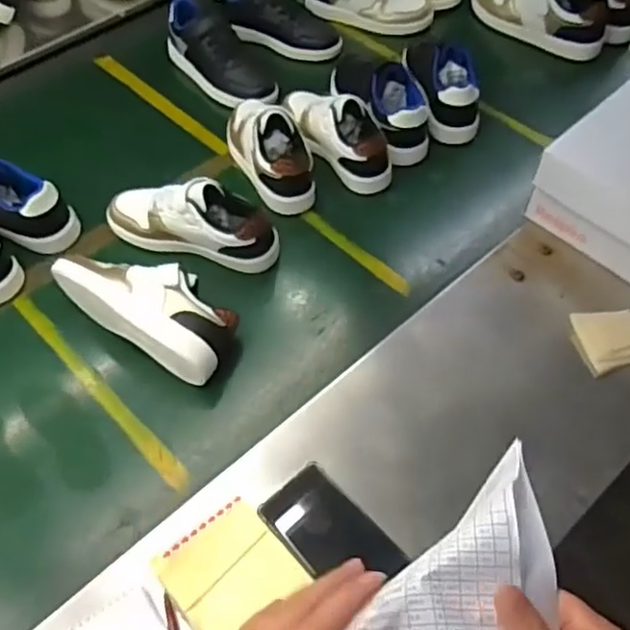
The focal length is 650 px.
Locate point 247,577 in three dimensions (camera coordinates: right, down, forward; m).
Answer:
(-0.060, 0.235, 0.577)

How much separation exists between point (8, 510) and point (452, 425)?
0.47m

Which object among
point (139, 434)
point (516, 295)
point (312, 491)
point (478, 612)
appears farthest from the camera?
point (516, 295)

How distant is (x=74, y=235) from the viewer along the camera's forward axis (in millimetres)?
834

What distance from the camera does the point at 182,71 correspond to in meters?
1.07

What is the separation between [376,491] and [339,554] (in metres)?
0.07

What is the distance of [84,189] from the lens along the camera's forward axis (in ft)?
2.95

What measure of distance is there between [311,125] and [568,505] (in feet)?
1.89

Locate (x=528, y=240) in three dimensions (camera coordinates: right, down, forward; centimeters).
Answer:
(26.0, -9.0, 79.9)

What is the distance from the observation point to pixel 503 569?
35.0 centimetres

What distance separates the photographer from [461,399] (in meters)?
0.71

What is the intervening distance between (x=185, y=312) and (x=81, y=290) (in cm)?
13.1

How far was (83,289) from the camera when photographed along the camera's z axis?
724 millimetres

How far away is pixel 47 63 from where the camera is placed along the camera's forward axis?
102.9 centimetres

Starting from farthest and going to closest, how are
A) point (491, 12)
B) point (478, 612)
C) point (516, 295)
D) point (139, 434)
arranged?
point (491, 12) > point (516, 295) > point (139, 434) > point (478, 612)

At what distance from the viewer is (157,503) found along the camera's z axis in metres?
0.65

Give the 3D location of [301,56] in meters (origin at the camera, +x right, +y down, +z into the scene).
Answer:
(-0.022, -0.414, 1.054)

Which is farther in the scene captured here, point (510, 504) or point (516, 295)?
point (516, 295)

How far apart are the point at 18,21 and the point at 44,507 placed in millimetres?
825

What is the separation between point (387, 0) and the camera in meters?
1.07

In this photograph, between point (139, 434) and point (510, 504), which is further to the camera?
point (139, 434)

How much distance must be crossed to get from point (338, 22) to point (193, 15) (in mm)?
225

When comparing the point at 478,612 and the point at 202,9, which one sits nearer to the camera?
the point at 478,612
